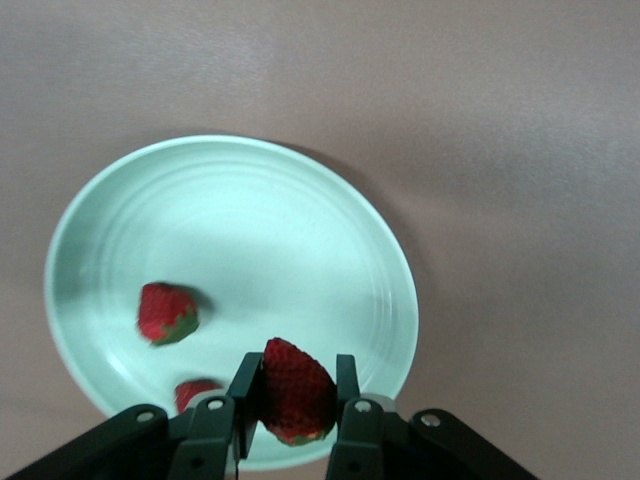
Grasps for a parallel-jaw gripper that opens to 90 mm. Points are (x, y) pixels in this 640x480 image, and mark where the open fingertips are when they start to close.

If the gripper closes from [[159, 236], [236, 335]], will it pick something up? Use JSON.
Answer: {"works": false, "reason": "slips"}

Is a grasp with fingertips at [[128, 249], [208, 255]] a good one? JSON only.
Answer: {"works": false, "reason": "misses"}

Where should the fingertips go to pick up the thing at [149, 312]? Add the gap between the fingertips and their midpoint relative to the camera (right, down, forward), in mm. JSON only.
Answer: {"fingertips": [[129, 274], [212, 338]], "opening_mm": 59, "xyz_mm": [-87, 36, 223]}

